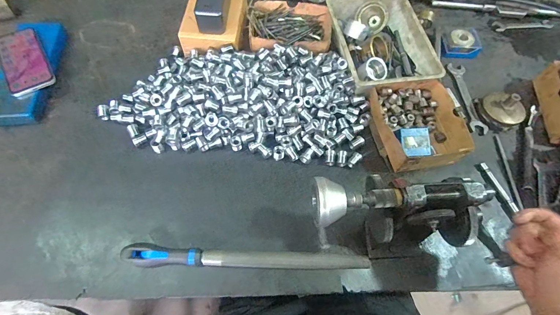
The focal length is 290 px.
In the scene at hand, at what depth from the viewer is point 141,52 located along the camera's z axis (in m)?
0.628

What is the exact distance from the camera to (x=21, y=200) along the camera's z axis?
468mm

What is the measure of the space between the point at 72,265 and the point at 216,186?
24.0 cm

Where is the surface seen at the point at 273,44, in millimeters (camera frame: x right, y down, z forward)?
(-14, -228, 588)

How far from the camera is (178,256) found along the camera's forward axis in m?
0.420

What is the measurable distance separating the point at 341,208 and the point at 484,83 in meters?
0.552

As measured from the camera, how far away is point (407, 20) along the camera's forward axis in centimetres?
62.1

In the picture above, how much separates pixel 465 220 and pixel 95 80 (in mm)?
682

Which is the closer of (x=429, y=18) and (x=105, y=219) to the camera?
(x=105, y=219)

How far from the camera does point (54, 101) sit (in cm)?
55.4

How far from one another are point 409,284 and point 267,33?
0.538 meters

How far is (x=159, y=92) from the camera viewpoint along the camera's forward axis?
52.7cm

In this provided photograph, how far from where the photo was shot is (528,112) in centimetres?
57.3

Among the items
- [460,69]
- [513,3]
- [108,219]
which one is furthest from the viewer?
[513,3]

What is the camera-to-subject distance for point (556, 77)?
0.576 m

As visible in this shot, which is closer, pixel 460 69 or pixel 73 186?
pixel 73 186

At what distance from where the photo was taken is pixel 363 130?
1.788 ft

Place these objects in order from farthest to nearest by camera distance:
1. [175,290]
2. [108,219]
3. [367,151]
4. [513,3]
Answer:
[513,3] → [367,151] → [108,219] → [175,290]

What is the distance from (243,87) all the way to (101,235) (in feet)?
1.100

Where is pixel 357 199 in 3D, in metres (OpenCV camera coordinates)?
(0.084, 0.046, 0.318)

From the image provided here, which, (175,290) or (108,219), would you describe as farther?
(108,219)

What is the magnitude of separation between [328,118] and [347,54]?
5.20 inches

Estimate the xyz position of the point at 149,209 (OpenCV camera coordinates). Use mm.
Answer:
(-216, 87, 478)
